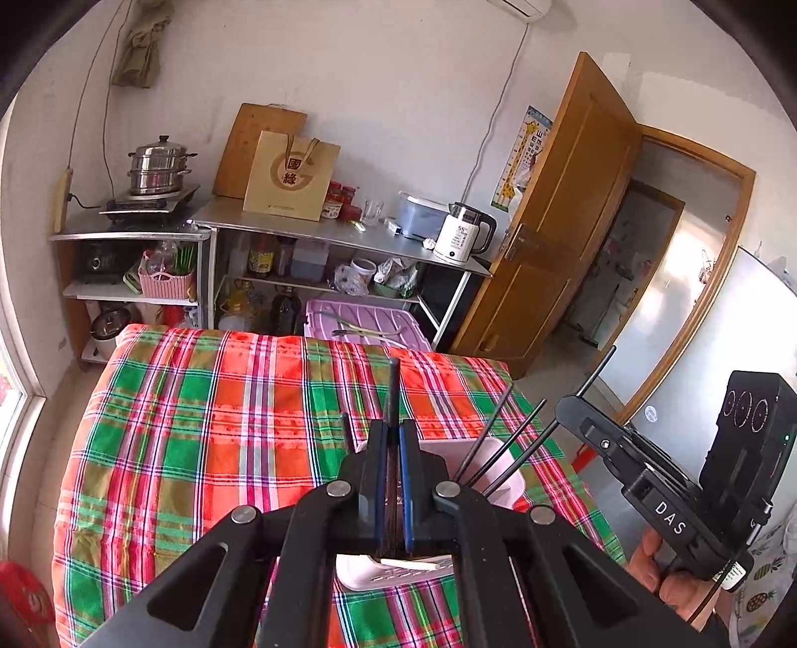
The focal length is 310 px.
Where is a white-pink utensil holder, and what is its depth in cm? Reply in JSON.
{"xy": [509, 493], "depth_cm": 25.2}
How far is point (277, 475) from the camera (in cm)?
31.1
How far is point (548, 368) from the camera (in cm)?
244.8
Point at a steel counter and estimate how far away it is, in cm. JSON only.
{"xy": [319, 232], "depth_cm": 101.3}
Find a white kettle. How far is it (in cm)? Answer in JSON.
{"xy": [464, 240], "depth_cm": 113.3}
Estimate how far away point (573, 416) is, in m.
0.154
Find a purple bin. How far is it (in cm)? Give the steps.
Pixel: (388, 318)
Edge pixels: (306, 314), (419, 328)
Size in pixels = sqrt((419 - 306)**2 + (328 - 314)**2) = 114 px
Physical size ~ 53.8 cm
Depth = focal length * physical size / size in pixels = 310 * 53.8 / 114 = 146.3 cm
